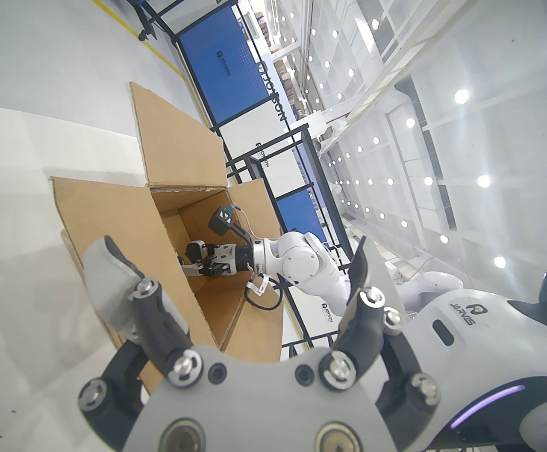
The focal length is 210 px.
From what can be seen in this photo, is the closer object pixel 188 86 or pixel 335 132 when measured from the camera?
pixel 188 86

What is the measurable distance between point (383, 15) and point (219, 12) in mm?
3136

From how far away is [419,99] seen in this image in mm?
4048

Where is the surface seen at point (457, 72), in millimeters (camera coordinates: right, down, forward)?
(3440, -2750, 3201)

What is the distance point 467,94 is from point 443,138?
883 mm

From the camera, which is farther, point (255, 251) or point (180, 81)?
point (180, 81)

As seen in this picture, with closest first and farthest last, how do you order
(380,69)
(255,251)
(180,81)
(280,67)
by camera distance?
1. (255,251)
2. (180,81)
3. (380,69)
4. (280,67)

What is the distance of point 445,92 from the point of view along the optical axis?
11.636 feet

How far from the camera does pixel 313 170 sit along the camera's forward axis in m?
1.15

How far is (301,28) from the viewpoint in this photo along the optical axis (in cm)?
457.4

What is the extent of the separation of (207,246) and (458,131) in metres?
5.38

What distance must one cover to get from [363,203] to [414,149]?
7.230 feet

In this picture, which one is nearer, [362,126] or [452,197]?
[452,197]

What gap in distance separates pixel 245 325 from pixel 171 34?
3.95m

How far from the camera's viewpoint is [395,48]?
367.0cm

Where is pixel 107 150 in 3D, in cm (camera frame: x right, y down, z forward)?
(-31.1, -16.1, 39.8)

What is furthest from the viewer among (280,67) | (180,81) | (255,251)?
(280,67)

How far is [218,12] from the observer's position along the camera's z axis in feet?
8.71

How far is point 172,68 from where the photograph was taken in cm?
257.2

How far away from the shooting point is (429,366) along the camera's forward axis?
375mm

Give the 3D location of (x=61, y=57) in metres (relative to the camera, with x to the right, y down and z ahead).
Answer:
(-1.178, -1.012, 1.056)

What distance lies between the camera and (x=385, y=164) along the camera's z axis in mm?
5554

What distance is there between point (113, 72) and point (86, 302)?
78.30 inches
